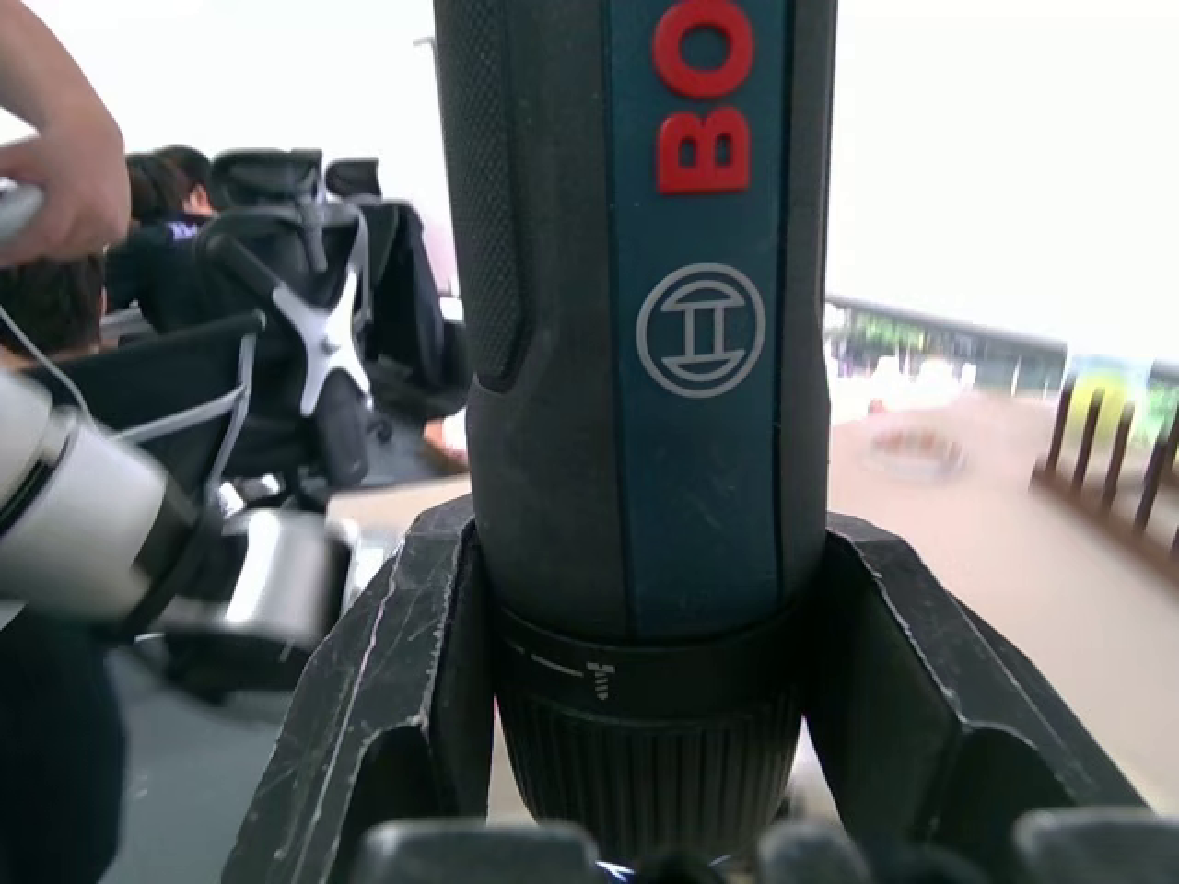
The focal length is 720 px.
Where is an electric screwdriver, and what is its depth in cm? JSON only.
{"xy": [640, 142], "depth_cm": 5.7}
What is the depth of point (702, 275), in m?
0.060
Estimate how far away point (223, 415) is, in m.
1.109
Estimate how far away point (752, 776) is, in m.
0.081
